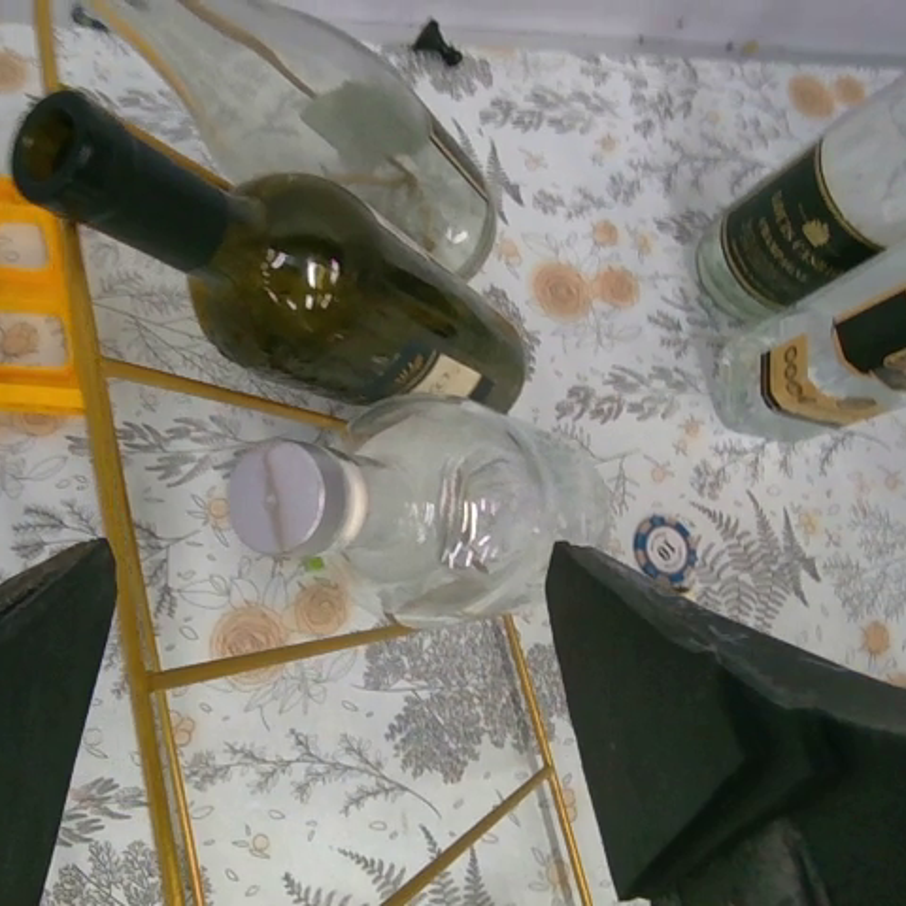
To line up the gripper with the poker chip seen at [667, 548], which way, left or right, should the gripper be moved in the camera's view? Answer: Right
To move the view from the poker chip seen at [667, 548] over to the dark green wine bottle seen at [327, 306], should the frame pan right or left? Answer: Left
